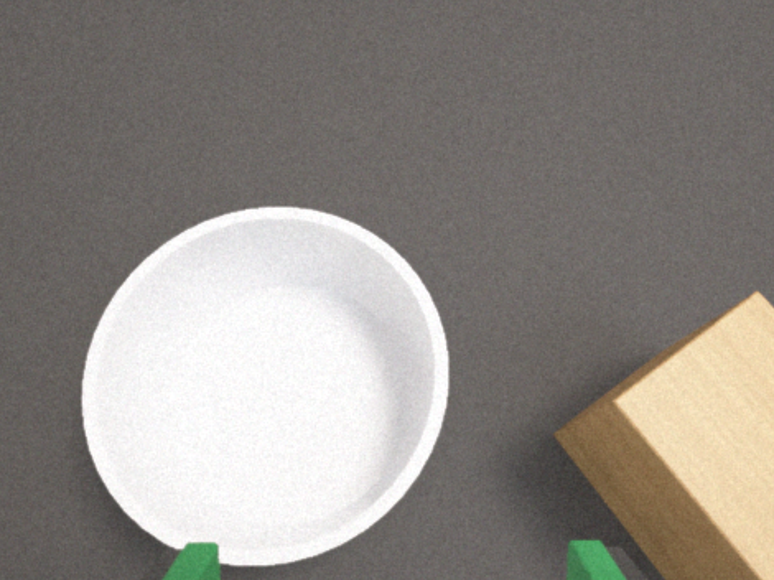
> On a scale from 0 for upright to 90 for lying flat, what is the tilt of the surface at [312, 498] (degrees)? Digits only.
90
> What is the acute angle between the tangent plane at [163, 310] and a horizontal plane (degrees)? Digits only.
83
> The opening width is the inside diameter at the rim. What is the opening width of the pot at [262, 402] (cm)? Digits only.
10.3
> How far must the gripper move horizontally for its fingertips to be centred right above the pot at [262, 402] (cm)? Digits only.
7.0
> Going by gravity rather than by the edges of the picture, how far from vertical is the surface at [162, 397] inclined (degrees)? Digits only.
20
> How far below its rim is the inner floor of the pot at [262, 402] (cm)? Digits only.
4.5
